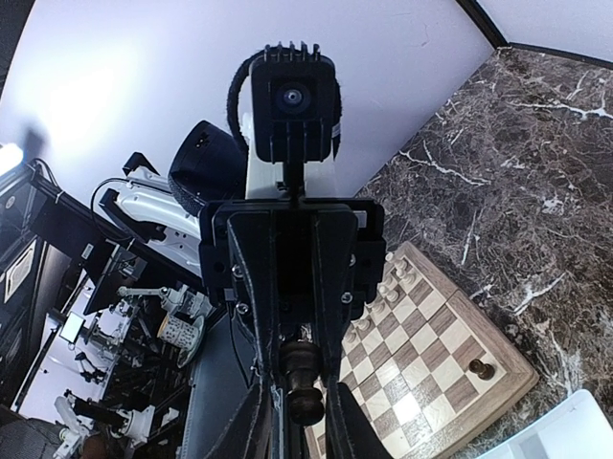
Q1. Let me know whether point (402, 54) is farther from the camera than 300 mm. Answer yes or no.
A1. yes

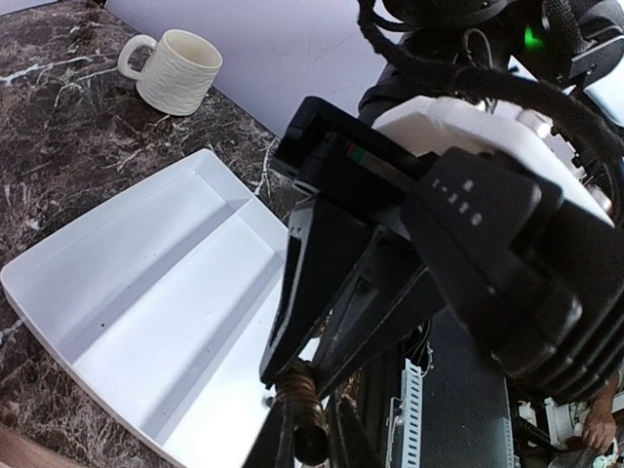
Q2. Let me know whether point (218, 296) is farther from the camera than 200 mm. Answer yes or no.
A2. yes

